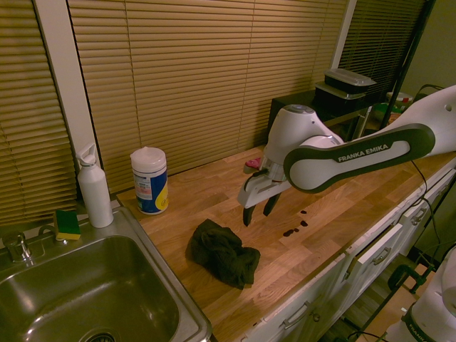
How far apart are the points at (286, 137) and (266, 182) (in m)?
0.124
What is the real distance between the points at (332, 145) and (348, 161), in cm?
8.4
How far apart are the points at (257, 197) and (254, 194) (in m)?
0.026
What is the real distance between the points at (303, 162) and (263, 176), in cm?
16.6
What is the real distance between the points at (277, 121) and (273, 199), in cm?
26.4
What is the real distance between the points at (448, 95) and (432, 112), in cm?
4.0
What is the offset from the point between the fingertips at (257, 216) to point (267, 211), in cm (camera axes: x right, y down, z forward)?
3.2, -1.4, 2.1
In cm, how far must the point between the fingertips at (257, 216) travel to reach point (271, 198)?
6.8
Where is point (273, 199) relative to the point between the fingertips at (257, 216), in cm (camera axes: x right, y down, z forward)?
4.7, -5.1, -1.0
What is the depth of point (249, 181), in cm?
67.5
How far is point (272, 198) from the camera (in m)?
0.829
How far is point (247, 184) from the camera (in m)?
0.680
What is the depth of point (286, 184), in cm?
79.2
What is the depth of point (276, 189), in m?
0.769
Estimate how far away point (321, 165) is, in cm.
53.9
